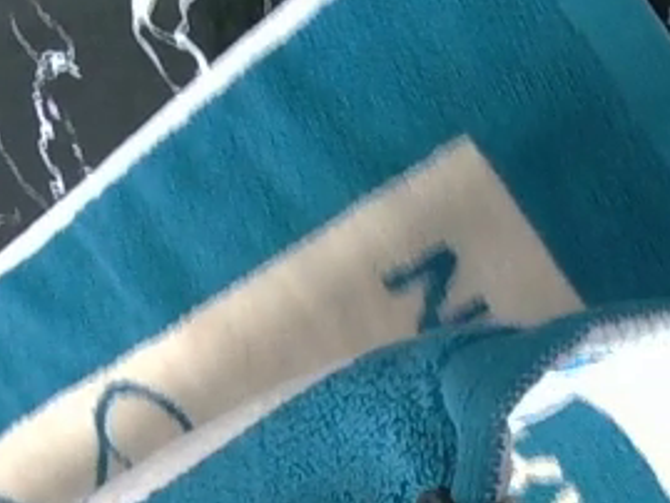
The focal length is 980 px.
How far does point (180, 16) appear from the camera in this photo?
0.281 meters

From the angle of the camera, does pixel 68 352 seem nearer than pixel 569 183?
No

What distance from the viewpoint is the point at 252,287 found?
30.6 cm

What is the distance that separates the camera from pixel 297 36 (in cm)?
26.4

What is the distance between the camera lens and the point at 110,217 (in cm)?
32.6

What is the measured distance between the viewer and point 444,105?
0.249m

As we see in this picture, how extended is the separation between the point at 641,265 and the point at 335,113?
9.0 cm

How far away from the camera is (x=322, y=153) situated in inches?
10.79

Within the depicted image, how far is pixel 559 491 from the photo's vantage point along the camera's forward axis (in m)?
0.263

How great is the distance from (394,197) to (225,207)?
58 mm

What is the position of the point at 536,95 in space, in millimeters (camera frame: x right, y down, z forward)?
(48, -37, 235)

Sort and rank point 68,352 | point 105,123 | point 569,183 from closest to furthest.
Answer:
point 569,183 < point 105,123 < point 68,352

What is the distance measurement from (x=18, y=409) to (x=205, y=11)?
7.68 inches

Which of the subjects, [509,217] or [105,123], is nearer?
[509,217]

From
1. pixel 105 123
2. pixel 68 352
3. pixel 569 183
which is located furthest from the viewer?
pixel 68 352

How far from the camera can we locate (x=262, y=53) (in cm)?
27.2

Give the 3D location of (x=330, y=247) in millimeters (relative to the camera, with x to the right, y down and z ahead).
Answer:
(-1, -1, 286)

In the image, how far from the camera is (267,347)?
1.028 feet

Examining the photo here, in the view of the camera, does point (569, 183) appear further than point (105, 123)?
No

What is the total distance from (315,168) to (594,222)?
0.080 meters

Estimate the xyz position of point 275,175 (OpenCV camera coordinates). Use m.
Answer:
(-0.016, -0.021, 0.286)

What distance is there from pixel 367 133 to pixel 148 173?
0.080 m

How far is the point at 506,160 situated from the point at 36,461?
0.829ft
